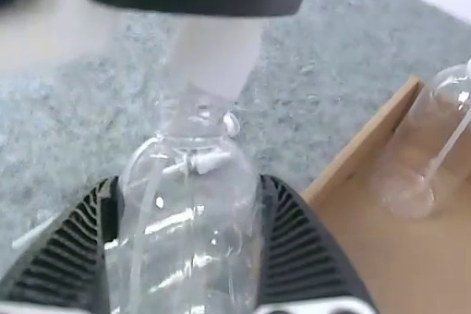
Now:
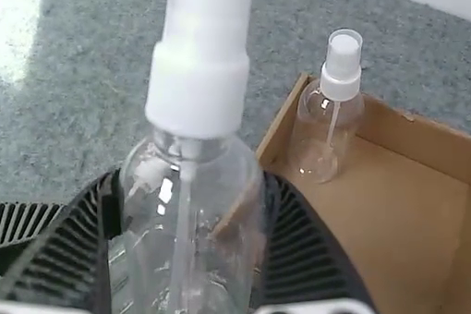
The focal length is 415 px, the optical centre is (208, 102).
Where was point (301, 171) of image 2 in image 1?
[383, 199]
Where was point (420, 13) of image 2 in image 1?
out of view
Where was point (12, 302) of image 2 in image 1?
on the gripper
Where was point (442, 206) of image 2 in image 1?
out of view
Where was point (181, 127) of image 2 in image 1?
moved
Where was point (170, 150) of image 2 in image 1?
moved
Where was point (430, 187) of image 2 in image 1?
out of view
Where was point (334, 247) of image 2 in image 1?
on the gripper
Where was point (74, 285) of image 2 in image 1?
on the gripper
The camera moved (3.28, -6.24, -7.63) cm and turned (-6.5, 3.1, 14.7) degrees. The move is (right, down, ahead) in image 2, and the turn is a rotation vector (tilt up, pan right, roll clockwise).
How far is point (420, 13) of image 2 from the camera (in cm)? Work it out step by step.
Same point in image 1: out of view, so can't triangulate
Estimated depth ≈ 53.8 cm
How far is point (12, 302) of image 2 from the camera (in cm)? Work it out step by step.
Same point in image 1: it moves with the camera, so can't triangulate
Estimated depth ≈ 7.8 cm
